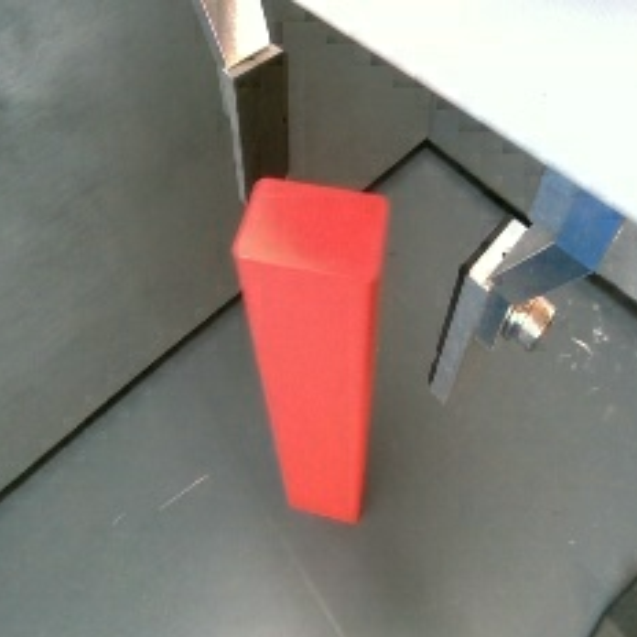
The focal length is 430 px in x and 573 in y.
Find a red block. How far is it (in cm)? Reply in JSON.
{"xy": [308, 259], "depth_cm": 11.8}
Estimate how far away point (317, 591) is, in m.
0.22
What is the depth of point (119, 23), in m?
0.25
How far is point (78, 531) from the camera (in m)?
0.24
